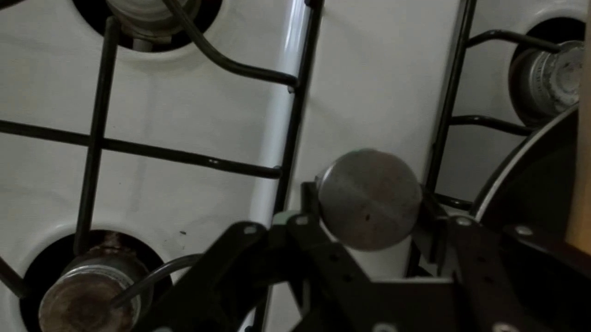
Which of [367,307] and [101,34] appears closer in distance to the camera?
[367,307]

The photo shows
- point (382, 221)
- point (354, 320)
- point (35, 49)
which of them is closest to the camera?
point (354, 320)

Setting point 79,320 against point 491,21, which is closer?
point 79,320

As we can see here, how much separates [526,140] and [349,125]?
103mm

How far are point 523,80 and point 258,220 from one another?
0.244 metres

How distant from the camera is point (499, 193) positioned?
17.7 centimetres

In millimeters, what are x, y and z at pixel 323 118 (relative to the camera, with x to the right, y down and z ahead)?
(18, -33, 233)

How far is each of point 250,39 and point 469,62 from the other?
171 mm

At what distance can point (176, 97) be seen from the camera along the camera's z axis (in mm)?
240

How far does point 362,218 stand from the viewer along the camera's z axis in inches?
5.60

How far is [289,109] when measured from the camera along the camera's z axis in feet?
0.776

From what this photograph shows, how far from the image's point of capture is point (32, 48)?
0.223 metres

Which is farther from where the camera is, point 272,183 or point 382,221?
point 272,183

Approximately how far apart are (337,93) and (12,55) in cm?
21.5

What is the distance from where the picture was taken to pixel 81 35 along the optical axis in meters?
0.226

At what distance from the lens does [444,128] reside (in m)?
0.246

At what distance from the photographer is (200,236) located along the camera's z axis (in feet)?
0.824

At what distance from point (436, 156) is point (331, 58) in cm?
10.3

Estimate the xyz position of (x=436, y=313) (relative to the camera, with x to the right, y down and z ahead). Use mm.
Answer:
(34, 37, 84)

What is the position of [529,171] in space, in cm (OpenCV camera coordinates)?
(14.8, 0.3, 21.7)

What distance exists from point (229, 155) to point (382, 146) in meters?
0.111

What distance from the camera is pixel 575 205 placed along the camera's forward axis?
0.195 metres

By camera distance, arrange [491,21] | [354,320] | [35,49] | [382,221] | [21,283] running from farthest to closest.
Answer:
[491,21] → [35,49] → [21,283] → [382,221] → [354,320]
